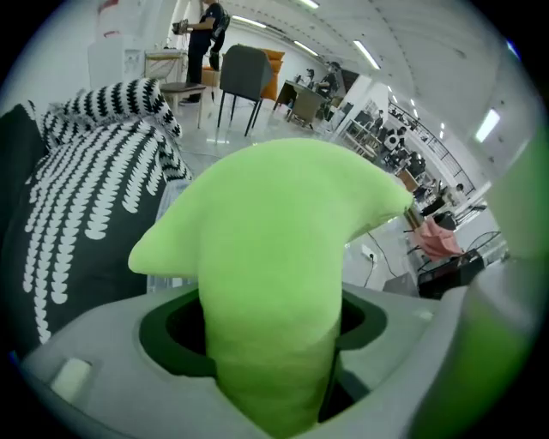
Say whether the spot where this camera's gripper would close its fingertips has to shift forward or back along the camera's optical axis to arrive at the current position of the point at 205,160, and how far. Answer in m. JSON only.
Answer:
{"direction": "forward", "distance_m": 0.753}

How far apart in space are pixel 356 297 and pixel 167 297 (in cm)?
12.0

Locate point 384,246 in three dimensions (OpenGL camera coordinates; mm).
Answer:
(1300, -331, -1208)

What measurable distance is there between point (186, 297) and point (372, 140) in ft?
17.415

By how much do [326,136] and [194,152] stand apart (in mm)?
3202

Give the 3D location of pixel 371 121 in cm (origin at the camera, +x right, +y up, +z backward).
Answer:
(341.6, 331.4, -317.7)

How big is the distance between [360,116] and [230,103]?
4435mm

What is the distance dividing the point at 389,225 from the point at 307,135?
2110 mm

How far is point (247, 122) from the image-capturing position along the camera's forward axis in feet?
5.091

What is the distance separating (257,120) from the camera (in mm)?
1739

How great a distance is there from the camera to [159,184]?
0.366m

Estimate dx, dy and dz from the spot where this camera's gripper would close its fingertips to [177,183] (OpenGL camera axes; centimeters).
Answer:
(-30.3, 16.3, -24.0)

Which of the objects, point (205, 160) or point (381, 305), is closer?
point (381, 305)

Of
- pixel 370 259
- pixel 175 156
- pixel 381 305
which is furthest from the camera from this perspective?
pixel 370 259

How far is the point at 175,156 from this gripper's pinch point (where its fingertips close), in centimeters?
65.5

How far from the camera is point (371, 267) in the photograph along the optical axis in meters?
0.930

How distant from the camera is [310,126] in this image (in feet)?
8.585

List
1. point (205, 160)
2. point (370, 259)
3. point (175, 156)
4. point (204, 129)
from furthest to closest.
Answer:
point (204, 129)
point (370, 259)
point (205, 160)
point (175, 156)

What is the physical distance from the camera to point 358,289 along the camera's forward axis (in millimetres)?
79

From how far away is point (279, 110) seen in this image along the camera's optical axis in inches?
105.26

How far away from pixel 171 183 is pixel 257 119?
2.033m

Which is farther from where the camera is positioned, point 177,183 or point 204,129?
point 204,129

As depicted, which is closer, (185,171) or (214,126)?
(185,171)

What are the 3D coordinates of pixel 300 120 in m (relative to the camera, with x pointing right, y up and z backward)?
(0.631, 2.149, -2.436)

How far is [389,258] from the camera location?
113.4 centimetres

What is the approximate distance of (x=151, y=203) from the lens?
0.301m

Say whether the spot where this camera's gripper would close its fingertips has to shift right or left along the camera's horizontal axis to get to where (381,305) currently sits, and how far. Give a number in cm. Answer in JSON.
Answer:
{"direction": "right", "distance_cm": 5.5}
